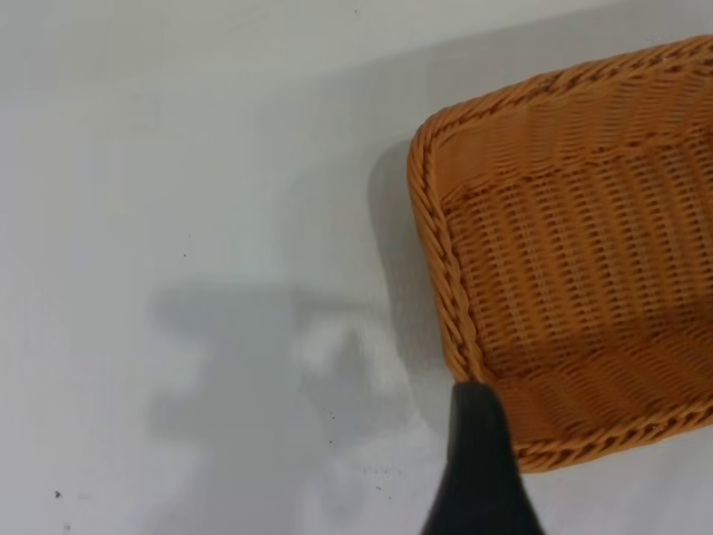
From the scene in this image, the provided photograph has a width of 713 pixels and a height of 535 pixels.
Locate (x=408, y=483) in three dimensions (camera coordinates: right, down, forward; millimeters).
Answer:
(28, 134, 440)

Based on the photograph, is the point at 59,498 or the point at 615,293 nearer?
the point at 59,498

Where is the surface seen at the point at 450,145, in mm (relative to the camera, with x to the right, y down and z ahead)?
(48, -72, 377)

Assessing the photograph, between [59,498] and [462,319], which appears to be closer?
[462,319]

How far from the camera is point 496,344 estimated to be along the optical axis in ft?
1.458

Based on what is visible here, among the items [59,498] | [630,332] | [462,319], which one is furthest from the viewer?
[630,332]

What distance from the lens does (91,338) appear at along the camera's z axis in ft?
1.396

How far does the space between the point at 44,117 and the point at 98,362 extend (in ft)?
0.522

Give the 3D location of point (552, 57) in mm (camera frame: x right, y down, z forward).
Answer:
(131, -153, 480)

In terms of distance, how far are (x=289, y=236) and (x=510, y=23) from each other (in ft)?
0.707

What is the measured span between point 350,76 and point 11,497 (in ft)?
1.111

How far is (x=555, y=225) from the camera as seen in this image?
17.82 inches

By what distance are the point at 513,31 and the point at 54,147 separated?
315mm

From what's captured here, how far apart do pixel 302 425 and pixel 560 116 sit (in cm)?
24.5

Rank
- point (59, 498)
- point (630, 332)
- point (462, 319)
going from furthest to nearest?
point (630, 332)
point (59, 498)
point (462, 319)

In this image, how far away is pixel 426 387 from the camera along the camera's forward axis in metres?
0.447

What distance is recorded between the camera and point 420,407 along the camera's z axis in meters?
0.446

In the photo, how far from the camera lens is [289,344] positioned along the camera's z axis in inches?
17.30

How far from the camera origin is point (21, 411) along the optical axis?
417 millimetres

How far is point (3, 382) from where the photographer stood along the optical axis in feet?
1.368

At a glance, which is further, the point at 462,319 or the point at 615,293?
the point at 615,293

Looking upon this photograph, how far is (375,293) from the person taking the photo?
449 millimetres

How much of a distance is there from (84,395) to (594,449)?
0.982 feet
